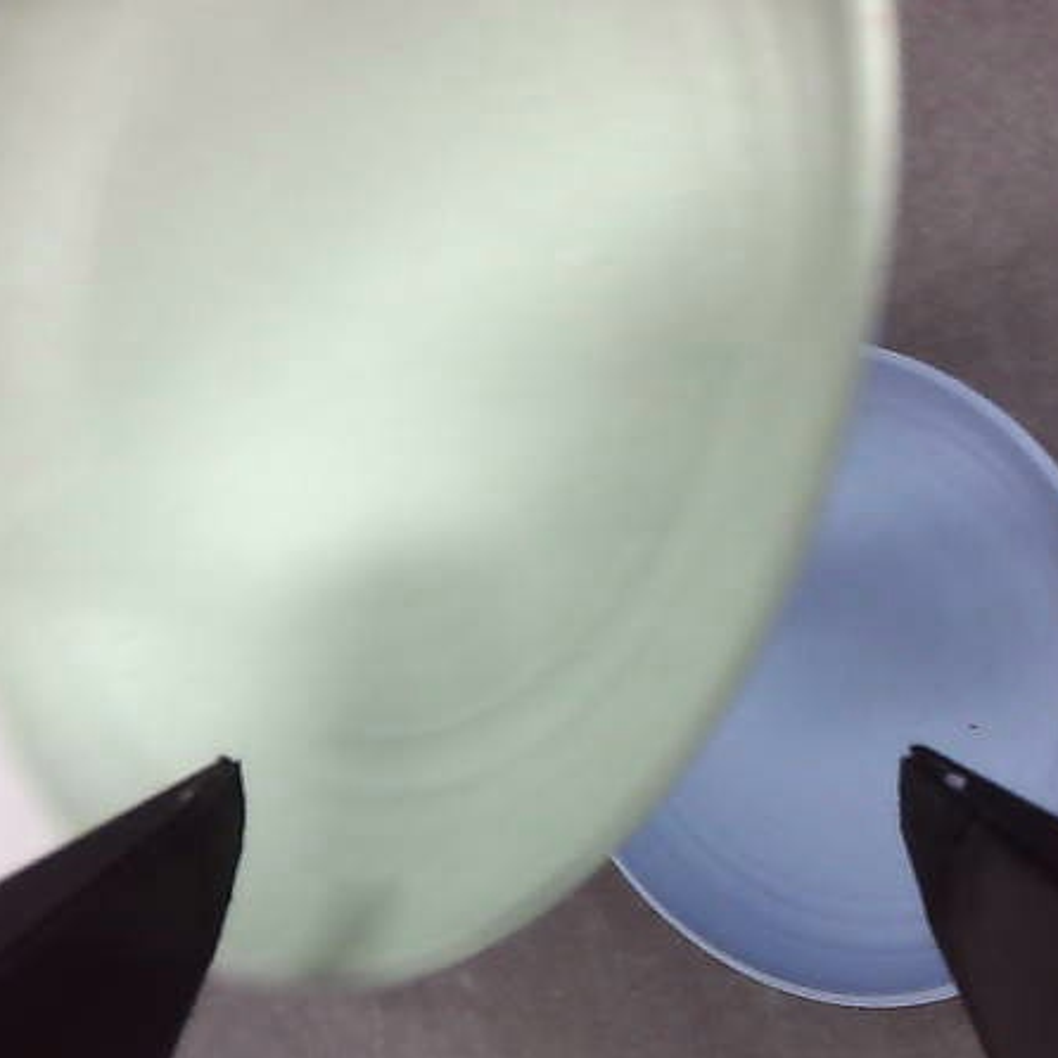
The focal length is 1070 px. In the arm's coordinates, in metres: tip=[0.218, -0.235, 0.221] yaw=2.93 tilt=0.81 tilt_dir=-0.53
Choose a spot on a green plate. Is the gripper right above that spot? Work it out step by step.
Green plate: at (399, 342)
Spot straight below the gripper: (705, 744)
Gap right in the image ≈ -0.072 m
Gap up in the image ≈ 0.060 m
Image right, in the arm's axes = (cos(yaw), sin(yaw)) = (cos(2.93), sin(2.93)) = (-0.978, 0.210)
Image up, in the arm's axes = (-sin(yaw), cos(yaw)) = (-0.210, -0.978)
Move = gap right × image right + gap up × image up = -0.072 × (-0.978, 0.210) + 0.060 × (-0.210, -0.978) = (0.058, -0.074) m
Target = tip + move = (0.218, -0.235) + (0.058, -0.074) = (0.276, -0.309) m
Distance to move = √(0.058² + (-0.074)²) = 0.094 m
Lined up (within 0.02 m)? 0.094 ≥ 0.02, so no
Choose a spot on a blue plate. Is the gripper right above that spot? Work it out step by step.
Blue plate: at (959, 617)
Spot straight below the gripper: (705, 744)
Gap right in the image ≈ -0.045 m, ignoring height (the point only appears right of the landing spot because of the viewpoint)
Gap up in the image ≈ -0.010 m, ignoring height (the point only appears above the landing spot because of the viewpoint)
Image right, in the arm's axes = (cos(yaw), sin(yaw)) = (cos(2.93), sin(2.93)) = (-0.978, 0.210)
Image up, in the arm's axes = (-sin(yaw), cos(yaw)) = (-0.210, -0.978)
Move = gap right × image right + gap up × image up = -0.045 × (-0.978, 0.210) + (-0.010) × (-0.210, -0.978) = (0.046, 0.000) m
Target = tip + move = (0.218, -0.235) + (0.046, 0.000) = (0.264, -0.235) m
Distance to move = √(0.046² + 0.000²) = 0.046 m
Lined up (within 0.02 m)? 0.046 ≥ 0.02, so no
